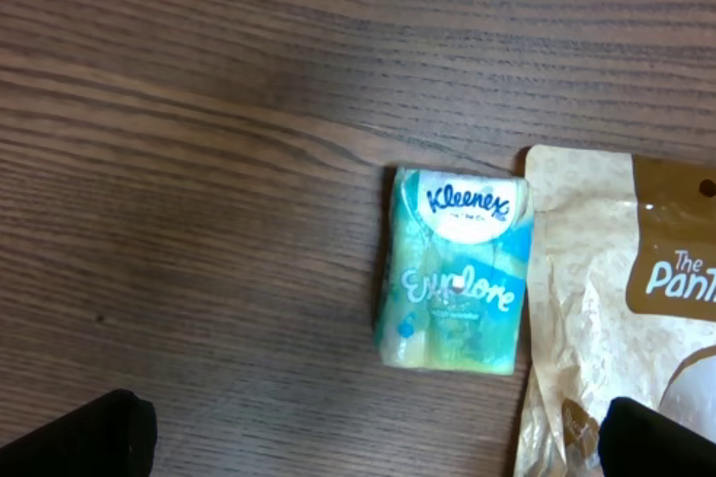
- Jaw opening for the pale green packet located at (460, 214)?
A) 5.0 cm
B) 10.7 cm
- A)
- How much length does the pale green packet located at (460, 214) have?
A) 7.2 cm
B) 23.6 cm
C) 13.0 cm
D) 3.9 cm
- A)
- Where along the depth axis is the pale green packet located at (460, 214), counting from the camera?
A) 24.5 cm
B) 16.9 cm
C) 51.4 cm
D) 35.5 cm
- B)
